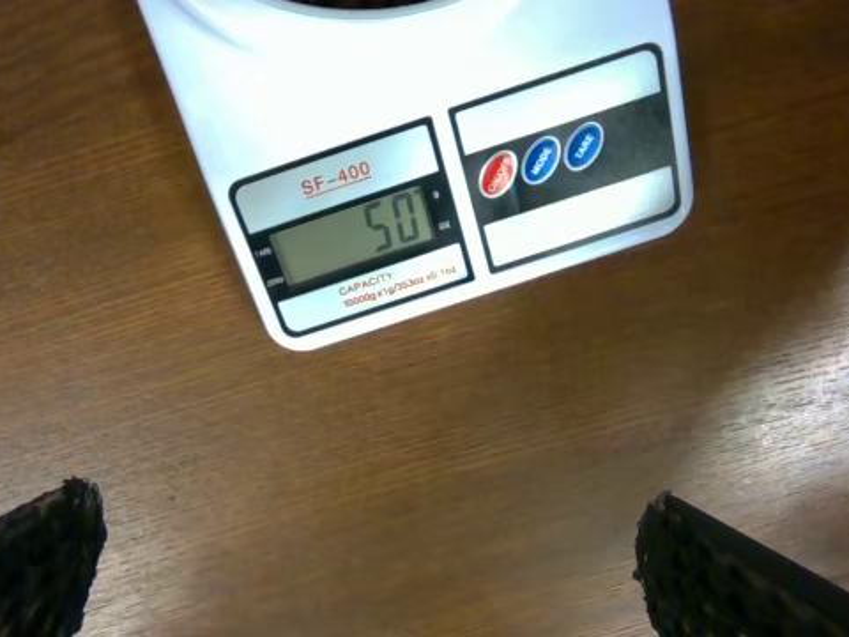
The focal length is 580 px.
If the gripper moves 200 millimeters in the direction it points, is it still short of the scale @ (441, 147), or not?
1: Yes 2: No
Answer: 2: No
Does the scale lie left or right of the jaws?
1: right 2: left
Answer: 1: right
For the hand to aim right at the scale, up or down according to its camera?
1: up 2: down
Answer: 1: up
